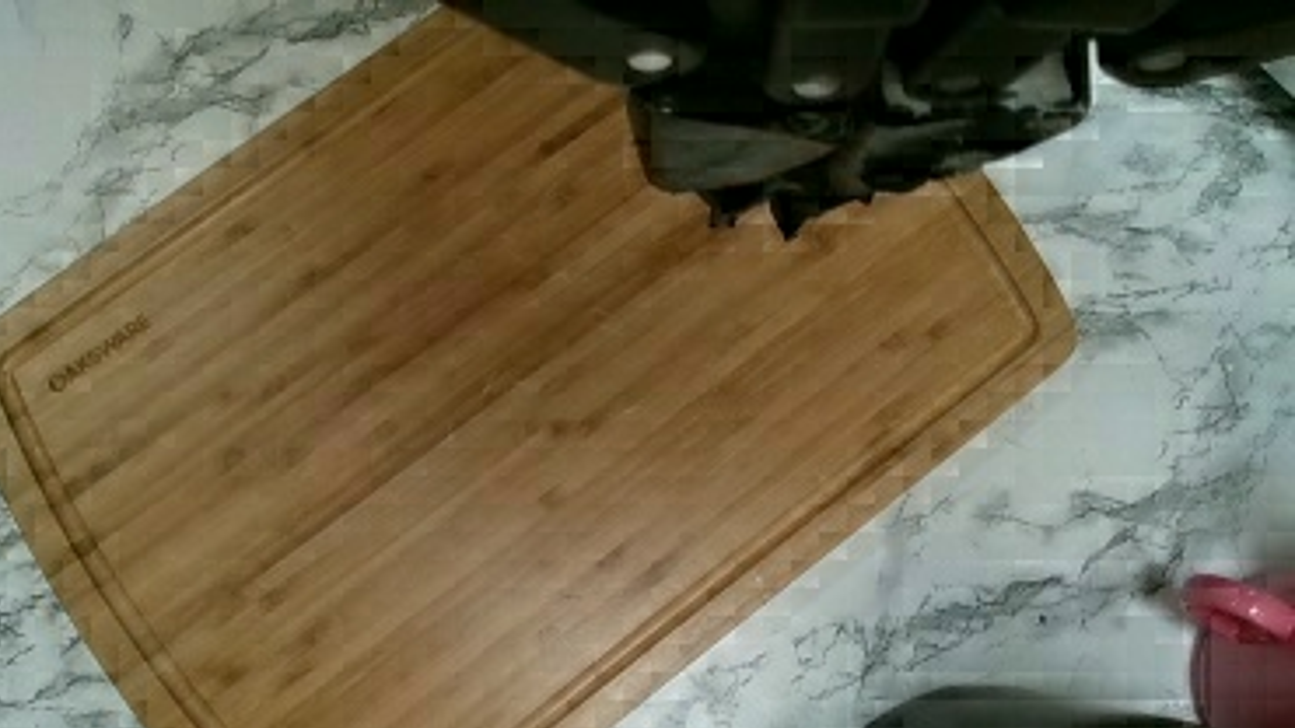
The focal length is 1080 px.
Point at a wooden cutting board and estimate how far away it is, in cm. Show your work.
Position in the image: (512, 456)
Edges: (313, 101), (705, 647)
Size in the image = √((705 − 313)² + (647 − 101)²) = 672 px
True size ≈ 29.3 cm
Depth = focal length × true size / size in the image = 1080 × 29.3 / 672 = 47.1 cm
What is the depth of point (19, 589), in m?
0.46
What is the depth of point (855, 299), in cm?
46.5
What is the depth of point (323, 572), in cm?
44.7
